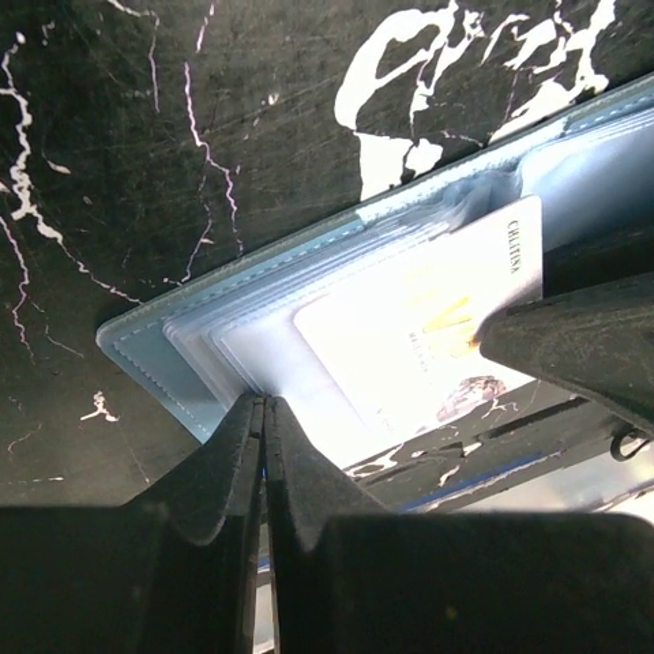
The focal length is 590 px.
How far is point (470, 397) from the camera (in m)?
0.179
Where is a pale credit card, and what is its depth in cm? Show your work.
Location: (390, 327)
Opposite edges: (334, 379), (540, 285)
Span in the image = √((540 - 334)² + (379 - 285)²) = 226 px
Actual span ≈ 5.6 cm
Distance = focal length × actual span / span in the image = 590 × 5.6 / 226 = 14.6 cm
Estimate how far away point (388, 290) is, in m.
0.130
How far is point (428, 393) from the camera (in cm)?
17.0
